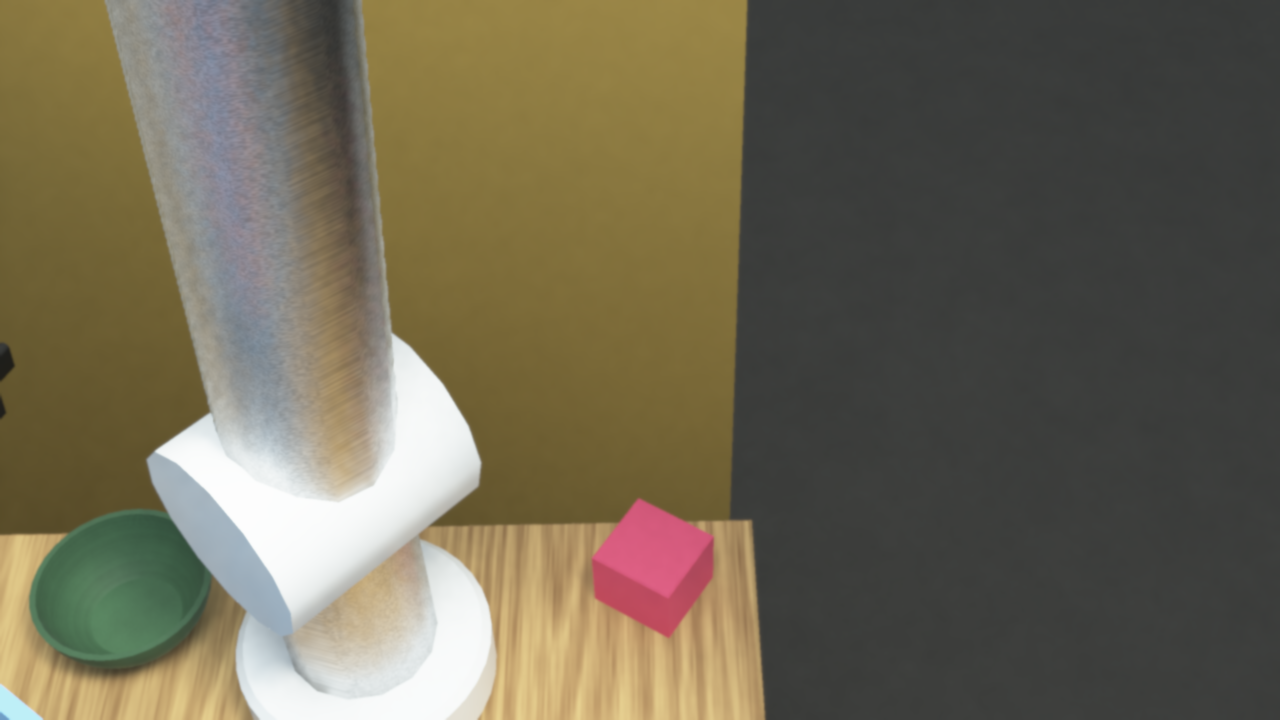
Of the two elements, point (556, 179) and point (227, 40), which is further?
point (556, 179)

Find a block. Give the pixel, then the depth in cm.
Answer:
[653,567], 76.3 cm

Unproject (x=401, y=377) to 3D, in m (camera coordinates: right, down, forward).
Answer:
(-0.094, 0.007, 0.632)

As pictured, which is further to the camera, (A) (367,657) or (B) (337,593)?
(A) (367,657)

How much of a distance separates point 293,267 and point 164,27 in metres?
0.099

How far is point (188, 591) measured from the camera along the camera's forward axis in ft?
2.607

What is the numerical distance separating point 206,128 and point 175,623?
407 mm

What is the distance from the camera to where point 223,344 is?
0.530 m

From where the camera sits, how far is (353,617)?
0.674m

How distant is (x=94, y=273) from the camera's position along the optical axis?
1.107 metres

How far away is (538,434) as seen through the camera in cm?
124.4

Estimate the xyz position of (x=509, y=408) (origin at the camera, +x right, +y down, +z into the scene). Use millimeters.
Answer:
(-99, 37, 1220)

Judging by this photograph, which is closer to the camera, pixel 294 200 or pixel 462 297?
pixel 294 200

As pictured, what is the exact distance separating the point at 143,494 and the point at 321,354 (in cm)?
82.4

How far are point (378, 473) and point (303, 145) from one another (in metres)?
0.190

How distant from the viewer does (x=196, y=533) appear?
64.7 centimetres

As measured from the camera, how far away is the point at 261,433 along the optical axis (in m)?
0.570

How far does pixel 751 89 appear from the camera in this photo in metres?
2.395
